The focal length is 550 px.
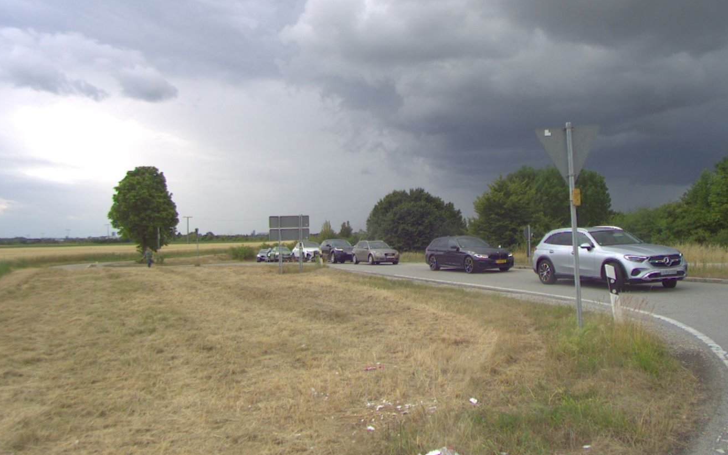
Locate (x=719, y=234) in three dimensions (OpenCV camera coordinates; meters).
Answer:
(22.59, 0.43, 34.58)

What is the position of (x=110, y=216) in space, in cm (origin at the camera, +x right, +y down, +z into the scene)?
(-2465, -108, 5344)

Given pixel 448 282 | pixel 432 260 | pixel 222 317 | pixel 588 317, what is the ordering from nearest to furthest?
pixel 588 317 → pixel 222 317 → pixel 448 282 → pixel 432 260

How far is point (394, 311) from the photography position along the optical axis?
1148 centimetres

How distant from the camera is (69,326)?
1092 centimetres

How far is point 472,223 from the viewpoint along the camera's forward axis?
45.6 metres

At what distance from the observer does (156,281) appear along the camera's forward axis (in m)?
23.2

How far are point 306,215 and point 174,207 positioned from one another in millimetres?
25796

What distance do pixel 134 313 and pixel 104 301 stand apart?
3.41 meters

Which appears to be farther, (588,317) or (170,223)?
(170,223)

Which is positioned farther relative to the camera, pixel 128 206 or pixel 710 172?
pixel 128 206

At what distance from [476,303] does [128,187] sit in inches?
1642

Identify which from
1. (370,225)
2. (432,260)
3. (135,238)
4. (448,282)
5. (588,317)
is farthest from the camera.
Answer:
(370,225)

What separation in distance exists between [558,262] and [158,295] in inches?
475

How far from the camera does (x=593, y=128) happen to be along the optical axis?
678cm

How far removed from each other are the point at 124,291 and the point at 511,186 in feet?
109

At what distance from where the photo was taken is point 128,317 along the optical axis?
40.1 feet

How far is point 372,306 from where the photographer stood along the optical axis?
12252 mm

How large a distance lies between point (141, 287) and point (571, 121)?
16.8 meters

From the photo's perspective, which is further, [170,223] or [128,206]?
[170,223]

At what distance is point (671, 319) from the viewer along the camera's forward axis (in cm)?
881

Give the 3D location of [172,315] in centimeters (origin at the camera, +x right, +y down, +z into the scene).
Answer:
(-419, 185, 1206)

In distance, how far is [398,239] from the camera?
59.8 metres
